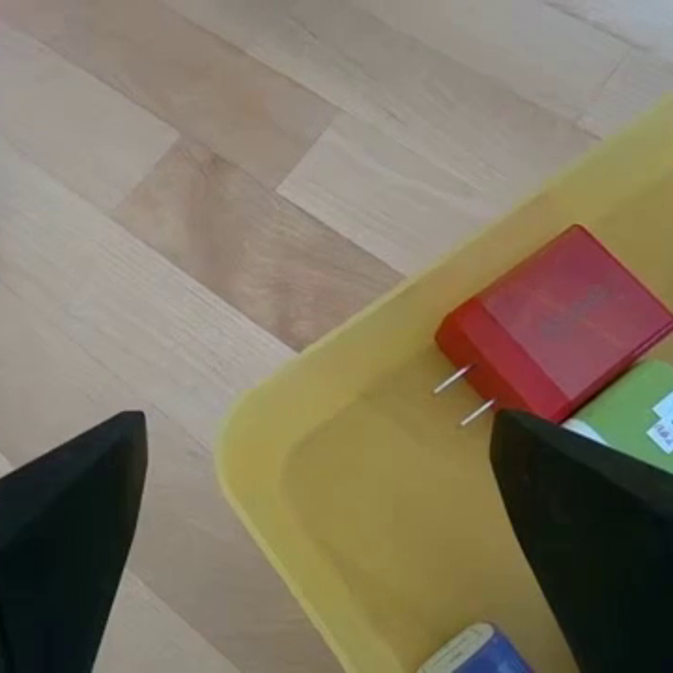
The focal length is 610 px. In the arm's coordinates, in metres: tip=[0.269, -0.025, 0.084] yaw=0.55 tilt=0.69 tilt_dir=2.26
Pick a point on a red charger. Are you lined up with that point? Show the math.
Red charger: at (544, 337)
Spot straight below the gripper: (336, 485)
Gap right in the picture ≈ 0.065 m
Gap up in the picture ≈ 0.041 m
Picture right, in the arm's axes = (cos(yaw), sin(yaw)) = (cos(0.55), sin(0.55)) = (0.853, 0.523)
Picture up, in the arm's axes = (-sin(yaw), cos(yaw)) = (-0.523, 0.853)
Move = gap right * picture right + gap up * picture up = 0.065 * (0.853, 0.523) + 0.041 * (-0.523, 0.853) = (0.034, 0.069) m
Target = tip + move = (0.269, -0.025) + (0.034, 0.069) = (0.303, 0.044) m
Length of the move = sqrt(0.034^2 + 0.069^2) = 0.077 m
Lined up (within 0.02 m)? 0.077 >= 0.02, so no
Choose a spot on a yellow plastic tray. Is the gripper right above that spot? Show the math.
Yellow plastic tray: at (354, 473)
Spot straight below the gripper: (336, 485)
Gap right in the picture ≈ 0.007 m
Gap up in the picture ≈ 0.004 m
Picture right, in the arm's axes = (cos(yaw), sin(yaw)) = (cos(0.55), sin(0.55)) = (0.853, 0.523)
Picture up, in the arm's axes = (-sin(yaw), cos(yaw)) = (-0.523, 0.853)
Move = gap right * picture right + gap up * picture up = 0.007 * (0.853, 0.523) + 0.004 * (-0.523, 0.853) = (0.004, 0.007) m
Target = tip + move = (0.269, -0.025) + (0.004, 0.007) = (0.273, -0.018) m
Length of the move = sqrt(0.004^2 + 0.007^2) = 0.008 m
Lined up (within 0.02 m)? 0.008 < 0.02, so yes
